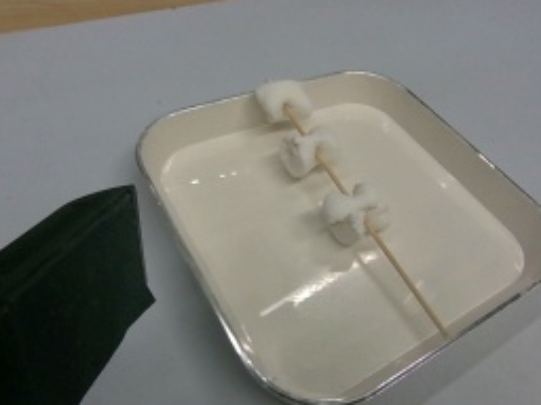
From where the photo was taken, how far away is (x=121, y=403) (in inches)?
6.04

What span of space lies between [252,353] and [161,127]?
0.112 meters

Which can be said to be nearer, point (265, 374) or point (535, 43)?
point (265, 374)

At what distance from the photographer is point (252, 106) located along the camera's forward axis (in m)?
0.239

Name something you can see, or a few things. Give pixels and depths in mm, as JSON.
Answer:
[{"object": "thin wooden skewer", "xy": [402, 275], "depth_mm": 180}]

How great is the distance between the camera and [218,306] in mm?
157

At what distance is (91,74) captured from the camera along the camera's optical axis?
0.871 ft

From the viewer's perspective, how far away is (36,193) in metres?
0.208

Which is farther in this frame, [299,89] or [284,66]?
[284,66]

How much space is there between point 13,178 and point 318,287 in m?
0.141

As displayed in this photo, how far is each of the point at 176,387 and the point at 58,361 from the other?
0.314 ft

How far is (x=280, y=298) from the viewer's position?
0.590 feet

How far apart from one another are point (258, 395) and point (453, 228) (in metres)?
0.116

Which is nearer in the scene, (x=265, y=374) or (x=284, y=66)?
(x=265, y=374)

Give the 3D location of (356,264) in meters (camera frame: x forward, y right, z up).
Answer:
(0.192, 0.036, -0.026)

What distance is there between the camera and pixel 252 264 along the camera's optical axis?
18.9 centimetres

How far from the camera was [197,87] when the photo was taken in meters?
0.266

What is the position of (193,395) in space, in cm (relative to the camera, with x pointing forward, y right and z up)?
(15.6, -2.5, -6.4)
